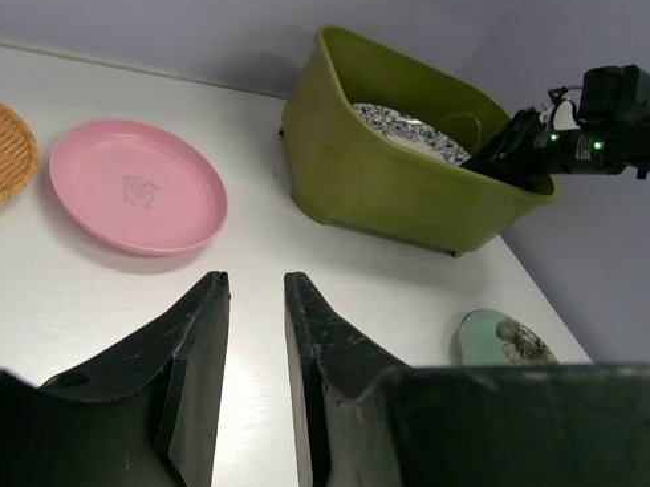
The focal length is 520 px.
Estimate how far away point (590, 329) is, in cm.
82.3
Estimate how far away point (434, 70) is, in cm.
83.1
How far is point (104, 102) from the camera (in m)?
0.663
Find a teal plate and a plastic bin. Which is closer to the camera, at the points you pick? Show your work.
Teal plate: pixel (492, 339), depth ≈ 70.5 cm
Plastic bin: pixel (357, 179), depth ≈ 63.6 cm
Comparison: 63.6 < 70.5
Answer: plastic bin
